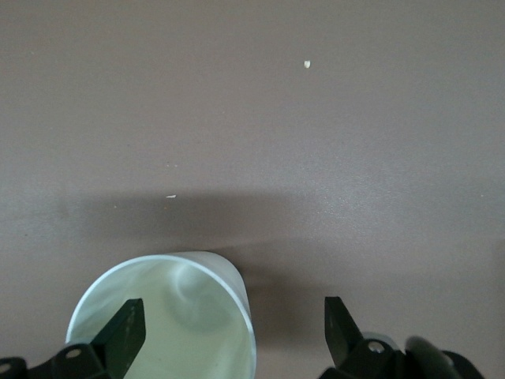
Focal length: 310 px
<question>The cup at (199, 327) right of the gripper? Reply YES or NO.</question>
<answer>NO</answer>
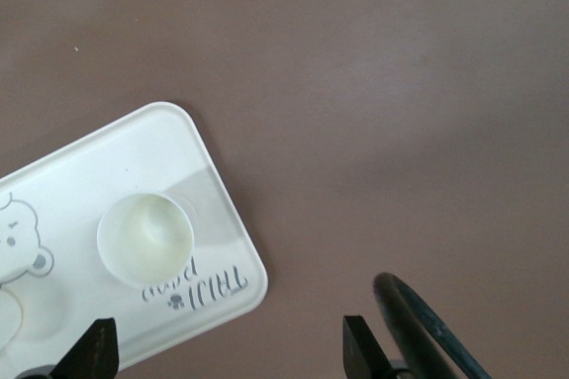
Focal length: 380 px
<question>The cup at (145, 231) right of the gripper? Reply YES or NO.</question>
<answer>NO</answer>
